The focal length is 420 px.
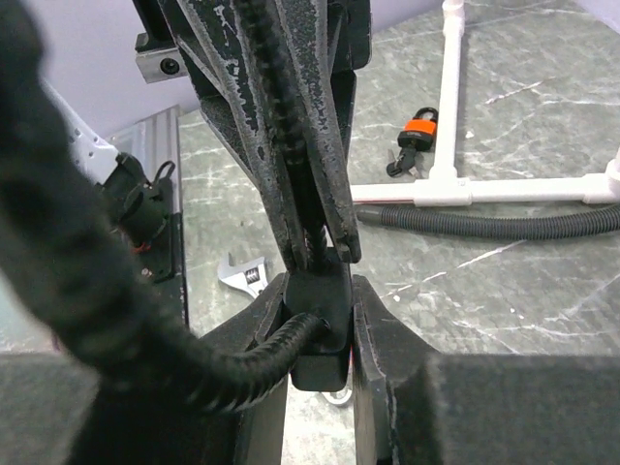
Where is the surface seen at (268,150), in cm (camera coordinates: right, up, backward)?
(-0.9, 1.8, -9.1)

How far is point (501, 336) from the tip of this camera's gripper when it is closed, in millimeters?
335

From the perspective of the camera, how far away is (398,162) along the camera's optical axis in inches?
22.05

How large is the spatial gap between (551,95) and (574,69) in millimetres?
61

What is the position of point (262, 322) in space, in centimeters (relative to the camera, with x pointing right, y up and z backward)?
(-1.1, -2.1, -9.9)

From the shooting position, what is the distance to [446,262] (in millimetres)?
476

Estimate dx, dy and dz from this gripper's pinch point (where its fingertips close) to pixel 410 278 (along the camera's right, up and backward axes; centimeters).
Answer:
(11.2, -3.5, -33.0)

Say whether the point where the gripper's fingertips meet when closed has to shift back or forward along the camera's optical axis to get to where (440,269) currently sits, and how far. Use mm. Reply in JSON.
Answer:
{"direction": "forward", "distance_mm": 324}

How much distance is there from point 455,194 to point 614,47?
353mm

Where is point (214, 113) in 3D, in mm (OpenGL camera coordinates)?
(-30, 38, -137)

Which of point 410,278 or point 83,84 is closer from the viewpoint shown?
point 410,278

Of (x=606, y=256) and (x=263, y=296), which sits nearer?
(x=263, y=296)

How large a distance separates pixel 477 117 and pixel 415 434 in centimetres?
61.0

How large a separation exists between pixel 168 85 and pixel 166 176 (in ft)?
0.669

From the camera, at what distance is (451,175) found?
50.5 centimetres

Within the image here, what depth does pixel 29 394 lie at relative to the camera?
1.35 inches

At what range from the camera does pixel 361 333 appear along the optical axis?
9.0cm

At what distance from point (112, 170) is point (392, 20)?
22.17 inches

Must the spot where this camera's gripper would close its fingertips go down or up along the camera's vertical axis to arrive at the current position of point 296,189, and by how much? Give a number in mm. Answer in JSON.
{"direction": "up", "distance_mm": 28}

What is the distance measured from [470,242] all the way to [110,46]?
660mm

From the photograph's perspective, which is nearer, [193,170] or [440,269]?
[440,269]

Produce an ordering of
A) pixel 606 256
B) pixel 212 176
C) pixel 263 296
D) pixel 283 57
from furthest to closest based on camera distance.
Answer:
pixel 212 176, pixel 606 256, pixel 263 296, pixel 283 57

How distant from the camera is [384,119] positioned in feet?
2.085

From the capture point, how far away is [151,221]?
2.037 ft

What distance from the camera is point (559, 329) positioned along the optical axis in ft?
1.300

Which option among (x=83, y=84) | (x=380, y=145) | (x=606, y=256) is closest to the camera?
(x=606, y=256)

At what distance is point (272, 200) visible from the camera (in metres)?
0.097
